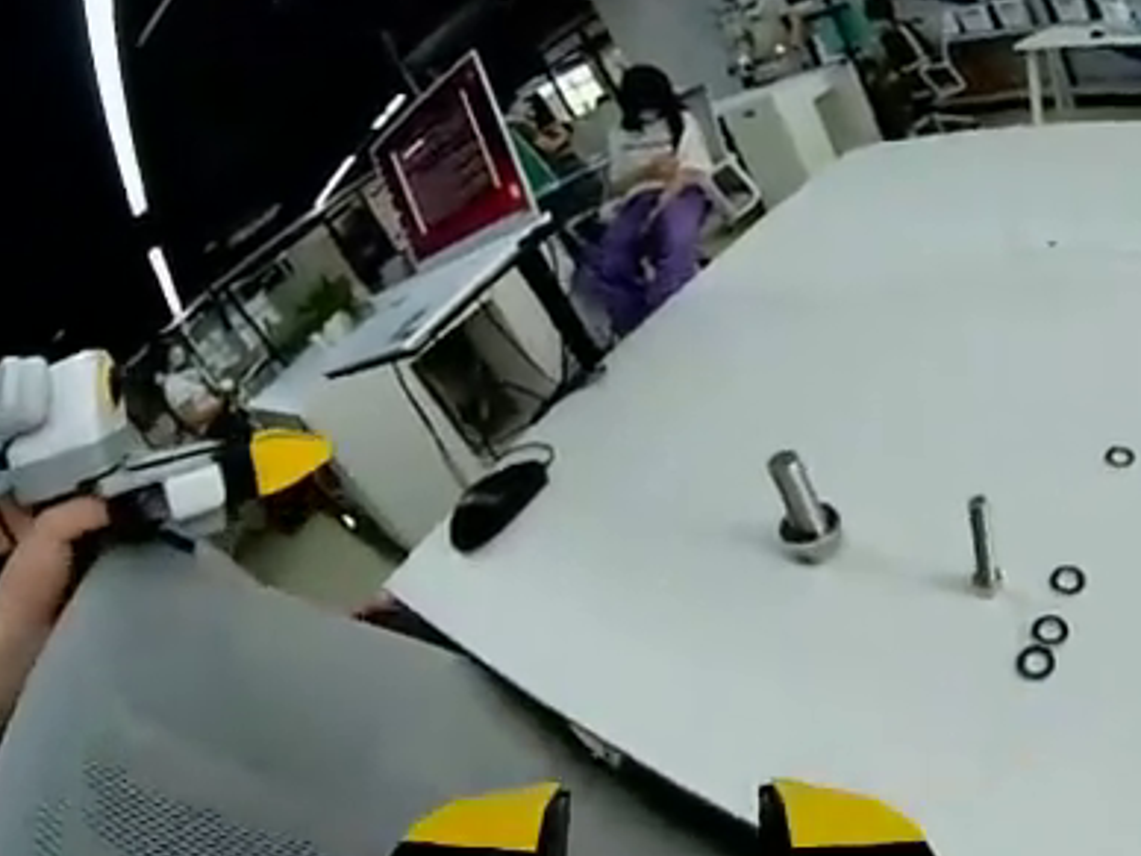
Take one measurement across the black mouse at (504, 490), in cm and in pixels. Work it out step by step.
Actual size ≈ 10.9 cm
Opposite edges: (454, 541), (535, 460)
Apparent size = √((535 - 454)² + (541 - 460)²) = 115 px
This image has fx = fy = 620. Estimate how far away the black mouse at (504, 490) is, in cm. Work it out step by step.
Depth = focal length × actual size / apparent size = 620 × 10.9 / 115 = 58.8 cm
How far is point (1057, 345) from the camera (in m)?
0.382
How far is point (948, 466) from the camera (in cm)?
35.7
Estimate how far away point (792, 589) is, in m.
0.349
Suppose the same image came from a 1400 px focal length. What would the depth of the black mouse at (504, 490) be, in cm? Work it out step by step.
Depth = focal length × actual size / apparent size = 1400 × 10.9 / 115 = 132.7 cm
